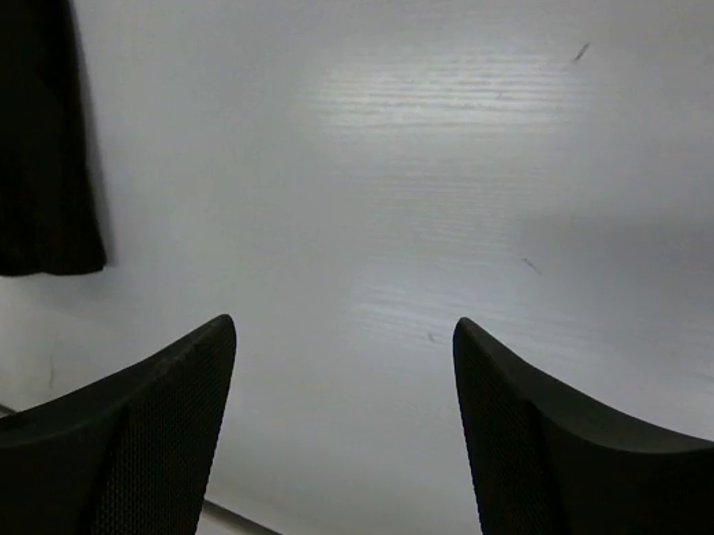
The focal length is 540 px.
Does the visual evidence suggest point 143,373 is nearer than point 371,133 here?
Yes

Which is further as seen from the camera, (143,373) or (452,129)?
(452,129)

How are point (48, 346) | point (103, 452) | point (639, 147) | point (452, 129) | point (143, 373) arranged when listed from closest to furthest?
point (103, 452) < point (143, 373) < point (639, 147) < point (452, 129) < point (48, 346)

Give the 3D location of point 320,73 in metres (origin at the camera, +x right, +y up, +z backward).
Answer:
(-0.020, 0.106, -0.293)

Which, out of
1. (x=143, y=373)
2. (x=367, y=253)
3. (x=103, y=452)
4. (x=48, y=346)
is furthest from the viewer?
(x=48, y=346)

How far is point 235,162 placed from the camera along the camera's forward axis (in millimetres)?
342

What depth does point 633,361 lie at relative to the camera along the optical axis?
251mm

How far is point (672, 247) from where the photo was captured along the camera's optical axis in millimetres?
229

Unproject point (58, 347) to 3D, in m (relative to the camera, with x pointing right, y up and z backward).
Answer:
(-0.290, -0.078, -0.525)

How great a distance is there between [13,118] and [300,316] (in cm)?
29.3

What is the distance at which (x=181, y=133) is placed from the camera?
35.9cm

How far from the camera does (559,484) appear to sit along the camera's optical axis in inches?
2.71

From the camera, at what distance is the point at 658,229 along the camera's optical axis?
23.0 cm

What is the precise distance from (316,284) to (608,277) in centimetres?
16.7

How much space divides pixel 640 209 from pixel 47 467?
0.237 metres

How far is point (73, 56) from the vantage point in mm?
394

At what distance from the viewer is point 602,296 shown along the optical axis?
250mm

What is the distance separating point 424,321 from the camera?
30.3 centimetres

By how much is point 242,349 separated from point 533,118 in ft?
0.827

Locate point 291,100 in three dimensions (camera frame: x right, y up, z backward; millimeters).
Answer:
(-37, 96, -307)

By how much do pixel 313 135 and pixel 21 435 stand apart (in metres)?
0.256

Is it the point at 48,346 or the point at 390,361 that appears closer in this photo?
the point at 390,361

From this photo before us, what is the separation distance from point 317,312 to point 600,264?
17.0 cm
